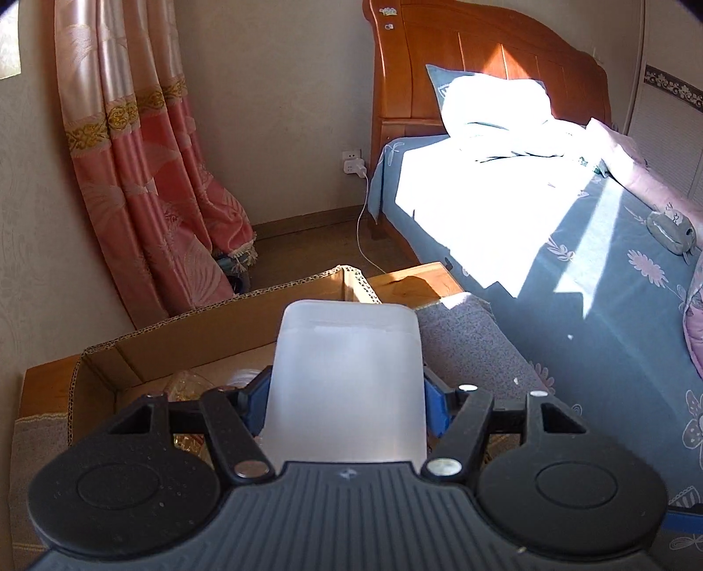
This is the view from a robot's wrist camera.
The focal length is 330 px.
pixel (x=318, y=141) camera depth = 1212 mm
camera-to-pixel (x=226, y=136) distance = 1046 mm
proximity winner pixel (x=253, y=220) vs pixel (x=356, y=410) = Pixel (x=356, y=410)
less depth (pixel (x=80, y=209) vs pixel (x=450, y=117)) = Pixel (x=80, y=209)
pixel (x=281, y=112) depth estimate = 1075 mm
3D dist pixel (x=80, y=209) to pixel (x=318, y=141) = 940 mm
